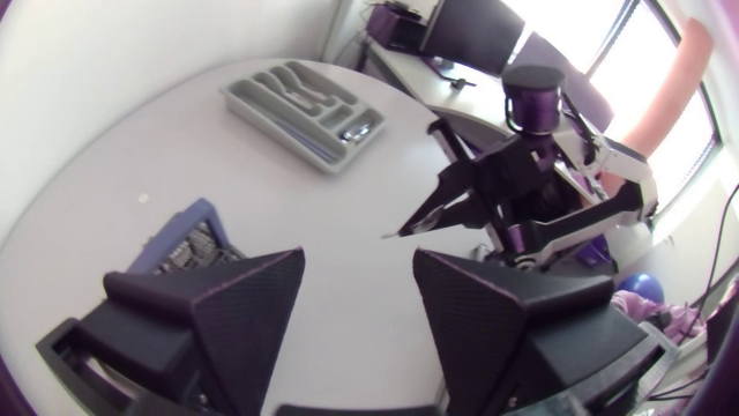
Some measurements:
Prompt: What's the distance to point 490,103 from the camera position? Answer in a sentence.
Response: It's roughly 126.7 centimeters from the lens.

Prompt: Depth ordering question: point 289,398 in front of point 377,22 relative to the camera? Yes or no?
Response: Yes.

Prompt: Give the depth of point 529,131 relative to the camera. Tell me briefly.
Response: Around 21.7 centimeters.

